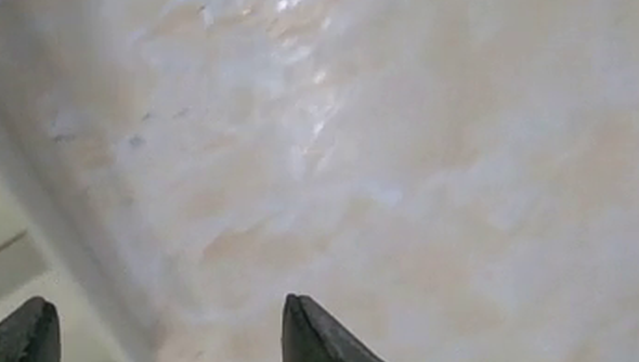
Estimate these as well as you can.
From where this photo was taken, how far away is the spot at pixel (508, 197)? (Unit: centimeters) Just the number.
26.2
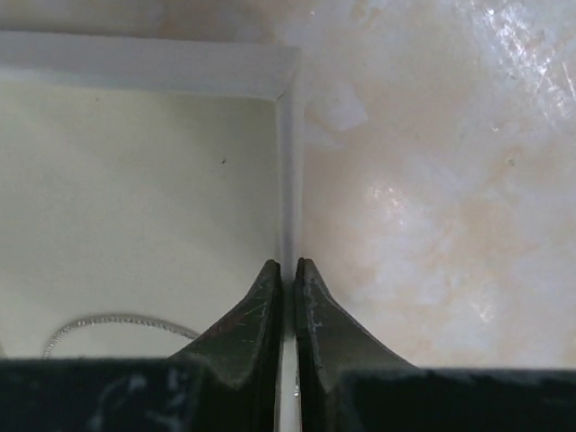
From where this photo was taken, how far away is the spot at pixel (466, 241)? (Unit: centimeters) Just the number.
17.2
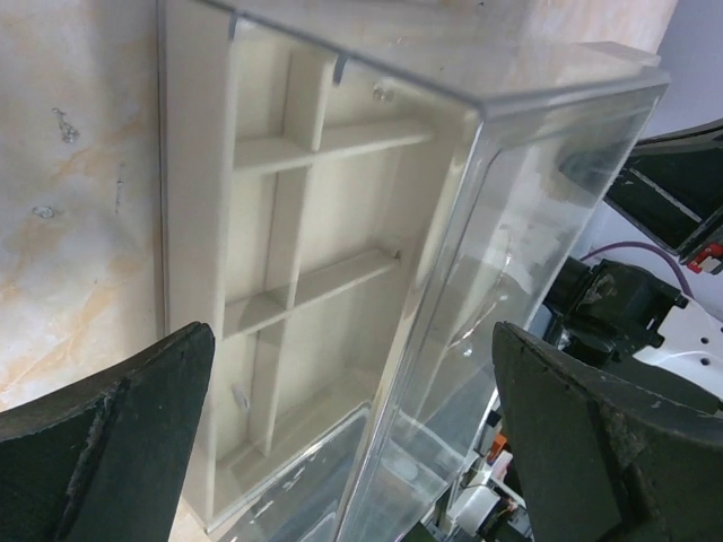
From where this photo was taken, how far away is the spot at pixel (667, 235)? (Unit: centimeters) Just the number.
28.0
